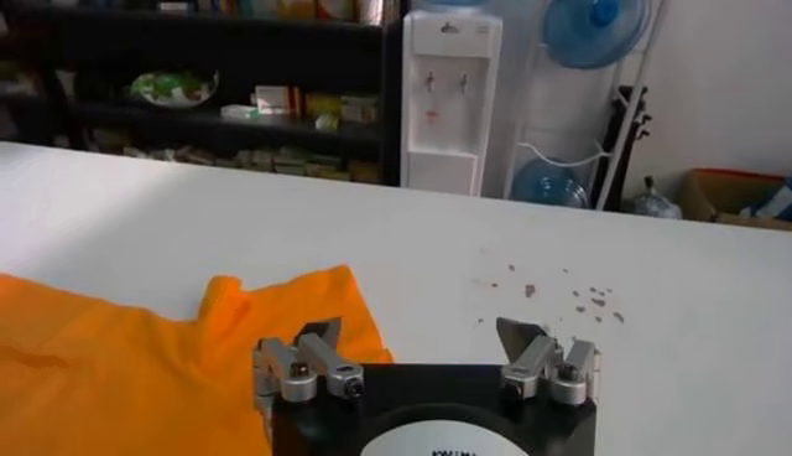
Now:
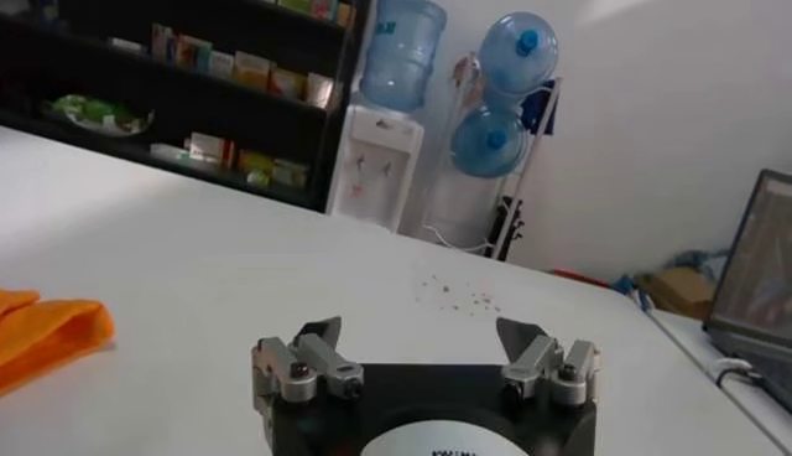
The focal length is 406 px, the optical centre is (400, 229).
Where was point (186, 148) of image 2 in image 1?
[253, 104]
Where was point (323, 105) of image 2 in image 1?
[378, 22]
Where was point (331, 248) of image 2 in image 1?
[355, 243]
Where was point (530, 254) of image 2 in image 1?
[663, 152]
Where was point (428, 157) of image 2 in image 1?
[515, 57]
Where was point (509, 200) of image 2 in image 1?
[628, 90]
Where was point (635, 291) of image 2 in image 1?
out of view
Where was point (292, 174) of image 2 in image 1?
[362, 109]
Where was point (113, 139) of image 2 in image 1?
[188, 110]
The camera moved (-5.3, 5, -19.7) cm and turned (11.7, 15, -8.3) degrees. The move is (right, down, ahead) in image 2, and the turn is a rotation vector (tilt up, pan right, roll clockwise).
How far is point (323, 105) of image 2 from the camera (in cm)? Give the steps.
In image 1: (378, 22)
Lens distortion: small
With the camera's turn undone = (378, 22) rotated by (-11.7, -15, 8.3) degrees = (297, 104)
Parallax in x = 297 − 323 = -26 px
Pixels from centre = 297 − 400 = -103 px
Depth = (focal length × move right − pixels from centre × move ahead) ÷ parallax = (406 × (-5.3) − (-103) × (-19.7)) ÷ (-26) = (-2151.8 − 2029.1) ÷ (-26) = -4180.9 ÷ (-26) = 160.8 cm
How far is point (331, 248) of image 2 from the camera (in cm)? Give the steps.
In image 1: (355, 243)
Lens distortion: small
With the camera's turn undone = (355, 243) rotated by (-11.7, -15, 8.3) degrees = (230, 316)
Parallax in x = 230 − 331 = -101 px
Pixels from centre = 230 − 400 = -170 px
Depth = (focal length × move right − pixels from centre × move ahead) ÷ parallax = (406 × (-5.3) − (-170) × (-19.7)) ÷ (-101) = (-2151.8 − 3349) ÷ (-101) = -5500.8 ÷ (-101) = 54.5 cm
